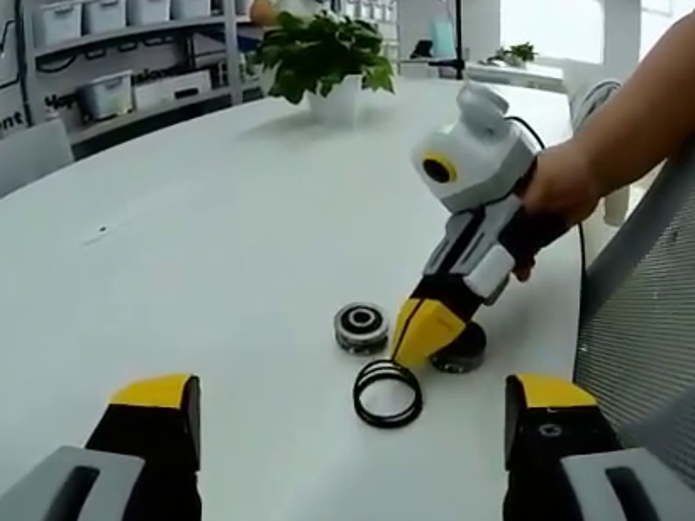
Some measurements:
Let me check the distance from the spot at x=490, y=70 to the potted plant located at x=326, y=56.
Answer: The distance is about 273.7 centimeters.
delta depth the spot at x=121, y=39 vs the potted plant located at x=326, y=56?
Answer: The gap is 92.7 centimeters.
What depth does the camera see the spot at x=494, y=447 at?
Answer: It's 19.0 centimeters away.
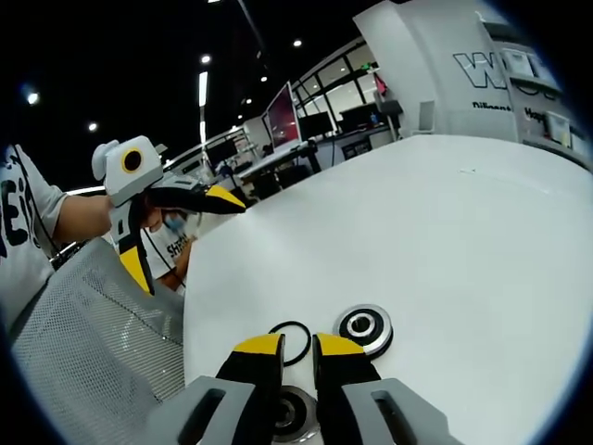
Let me check the distance from the spot at x=138, y=236 to the spot at x=349, y=95.
Answer: The distance is about 406.3 centimeters.
delta depth the spot at x=376, y=82 vs the spot at x=184, y=336?
Answer: The gap is 148.2 centimeters.
What depth does the camera see the spot at x=138, y=236 at?
Answer: It's 14.0 centimeters away.
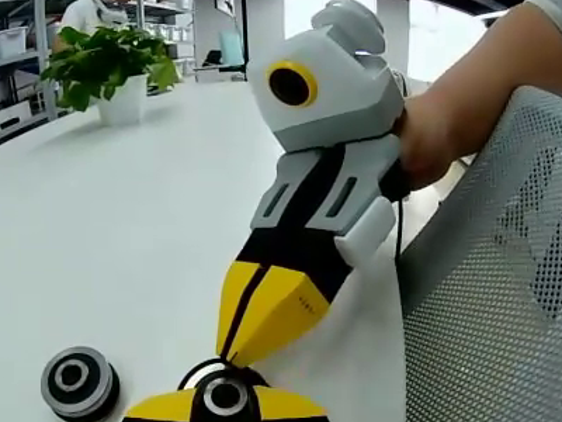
Let me check the distance from the spot at x=180, y=54 to the wheel located at x=225, y=397.
Answer: The distance is about 466.0 centimeters.
delta depth the spot at x=180, y=54 vs the wheel located at x=225, y=397?
Answer: The gap is 370.9 centimeters.
What depth does the camera see the spot at x=10, y=339 at?
Answer: It's 12.5 centimeters away.
